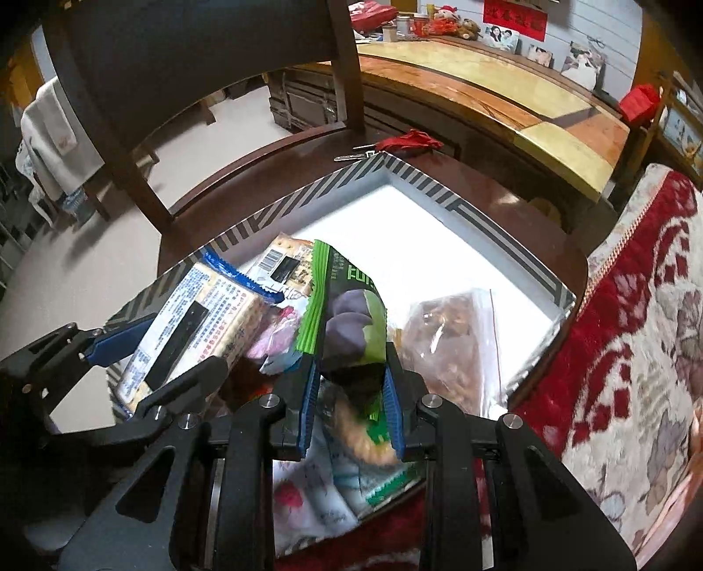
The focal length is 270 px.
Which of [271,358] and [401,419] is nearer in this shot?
[401,419]

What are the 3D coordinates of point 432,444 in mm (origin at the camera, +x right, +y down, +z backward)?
(24, 45, -65)

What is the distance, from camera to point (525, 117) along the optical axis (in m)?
0.34

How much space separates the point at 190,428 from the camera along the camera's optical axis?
0.06 meters

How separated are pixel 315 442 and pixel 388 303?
11.7cm

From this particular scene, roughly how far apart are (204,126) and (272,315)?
2.02 metres

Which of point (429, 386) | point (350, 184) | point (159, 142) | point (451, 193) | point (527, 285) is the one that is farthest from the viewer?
point (159, 142)

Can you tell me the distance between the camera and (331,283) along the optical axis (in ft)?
0.38

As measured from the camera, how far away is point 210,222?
28.3 centimetres

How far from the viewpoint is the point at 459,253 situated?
21.7 centimetres

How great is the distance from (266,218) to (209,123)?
192.5 cm

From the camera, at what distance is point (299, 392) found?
0.08 metres

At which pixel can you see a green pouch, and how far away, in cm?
(347,325), 10.5 cm

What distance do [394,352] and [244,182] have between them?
30.3 centimetres

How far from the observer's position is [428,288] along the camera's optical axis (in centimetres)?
20.4

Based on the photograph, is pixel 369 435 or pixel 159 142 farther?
pixel 159 142

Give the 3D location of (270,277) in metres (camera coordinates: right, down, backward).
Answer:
(-0.058, -0.008, -0.197)

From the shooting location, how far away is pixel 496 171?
40.7 cm
